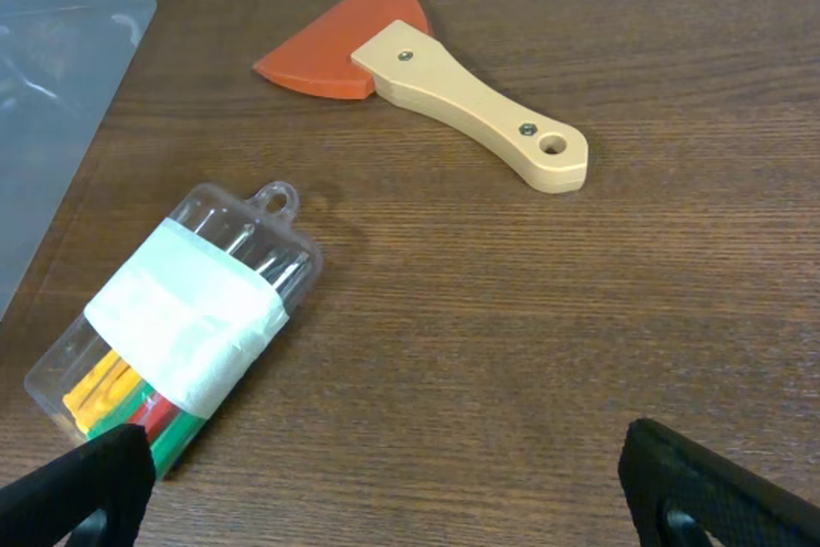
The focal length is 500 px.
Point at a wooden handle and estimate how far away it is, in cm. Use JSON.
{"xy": [427, 84], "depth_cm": 22.8}
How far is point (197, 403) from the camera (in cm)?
17.3
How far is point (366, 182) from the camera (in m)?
0.228
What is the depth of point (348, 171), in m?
0.234
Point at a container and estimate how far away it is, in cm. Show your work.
Pixel: (147, 363)
Endpoints: (82, 440), (295, 192)
Size in the image = √((295 - 82)² + (440 - 192)²) = 327 px
True size ≈ 12.3 cm
Distance from the camera = focal length × true size / size in the image = 500 × 12.3 / 327 = 18.8 cm
